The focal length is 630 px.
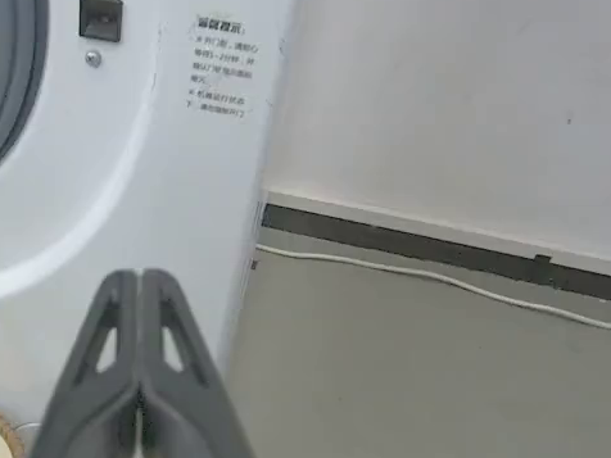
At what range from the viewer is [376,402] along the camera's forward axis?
2.569ft

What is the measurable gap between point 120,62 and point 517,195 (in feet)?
2.357

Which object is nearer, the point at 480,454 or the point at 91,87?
the point at 91,87

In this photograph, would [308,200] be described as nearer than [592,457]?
No

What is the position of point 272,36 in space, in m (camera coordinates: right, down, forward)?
(-0.015, -0.088, 0.294)

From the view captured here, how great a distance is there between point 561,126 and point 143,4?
692mm

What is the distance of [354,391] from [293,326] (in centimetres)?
11.9

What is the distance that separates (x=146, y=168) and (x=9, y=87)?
0.311 ft

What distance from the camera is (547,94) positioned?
0.861 meters

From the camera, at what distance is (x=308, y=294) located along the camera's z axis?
0.910 metres

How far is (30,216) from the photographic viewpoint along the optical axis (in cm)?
38.4

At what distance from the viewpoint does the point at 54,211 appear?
1.241ft

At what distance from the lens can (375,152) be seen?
919 mm

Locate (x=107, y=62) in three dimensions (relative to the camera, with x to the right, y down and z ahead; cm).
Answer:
(-10.3, -9.0, 32.3)

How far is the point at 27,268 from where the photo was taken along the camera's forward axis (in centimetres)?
39.9

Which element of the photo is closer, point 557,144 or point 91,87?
point 91,87

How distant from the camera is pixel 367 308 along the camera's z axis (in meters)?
0.909

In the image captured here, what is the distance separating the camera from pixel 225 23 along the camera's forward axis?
0.291 m

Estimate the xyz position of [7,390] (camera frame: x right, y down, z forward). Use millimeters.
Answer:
(-235, 130, 460)

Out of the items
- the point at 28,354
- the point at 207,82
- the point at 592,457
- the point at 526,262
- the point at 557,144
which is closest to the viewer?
the point at 207,82

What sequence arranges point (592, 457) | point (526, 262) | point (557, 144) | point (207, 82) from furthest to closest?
point (526, 262), point (557, 144), point (592, 457), point (207, 82)

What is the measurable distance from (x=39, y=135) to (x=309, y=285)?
2.000 feet

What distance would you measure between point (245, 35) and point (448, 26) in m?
0.579
